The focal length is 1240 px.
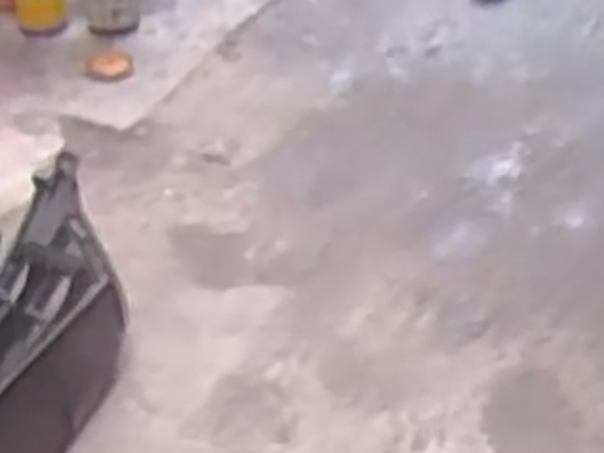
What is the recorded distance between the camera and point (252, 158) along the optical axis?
4.902 feet

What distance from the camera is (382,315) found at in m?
1.312

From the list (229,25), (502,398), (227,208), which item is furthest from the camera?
(229,25)

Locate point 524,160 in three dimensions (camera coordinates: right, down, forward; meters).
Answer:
(0.269, -0.079, 1.487)

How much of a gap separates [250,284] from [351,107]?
1.157 feet

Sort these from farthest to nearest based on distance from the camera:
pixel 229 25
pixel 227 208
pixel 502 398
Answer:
pixel 229 25
pixel 227 208
pixel 502 398

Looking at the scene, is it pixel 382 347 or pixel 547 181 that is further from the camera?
pixel 547 181

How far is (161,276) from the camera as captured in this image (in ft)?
4.377

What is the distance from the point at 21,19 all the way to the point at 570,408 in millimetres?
1003

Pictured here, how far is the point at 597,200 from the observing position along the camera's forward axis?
4.711 ft

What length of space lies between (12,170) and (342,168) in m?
0.397

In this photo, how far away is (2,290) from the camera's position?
121.0 cm

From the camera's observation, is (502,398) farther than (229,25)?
No

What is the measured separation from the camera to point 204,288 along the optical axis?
1.326 metres

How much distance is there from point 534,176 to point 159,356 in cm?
50.8

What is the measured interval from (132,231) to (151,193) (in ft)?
0.220

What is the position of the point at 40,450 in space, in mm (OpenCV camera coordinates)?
(-228, 196, 1128)

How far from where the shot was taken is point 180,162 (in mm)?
1482

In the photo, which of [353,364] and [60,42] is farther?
[60,42]

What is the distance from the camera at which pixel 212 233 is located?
138.7cm

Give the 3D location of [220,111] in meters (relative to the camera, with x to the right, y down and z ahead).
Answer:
(-0.103, -0.146, 1.576)

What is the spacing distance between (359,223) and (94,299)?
1.202ft

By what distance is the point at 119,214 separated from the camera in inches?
55.90
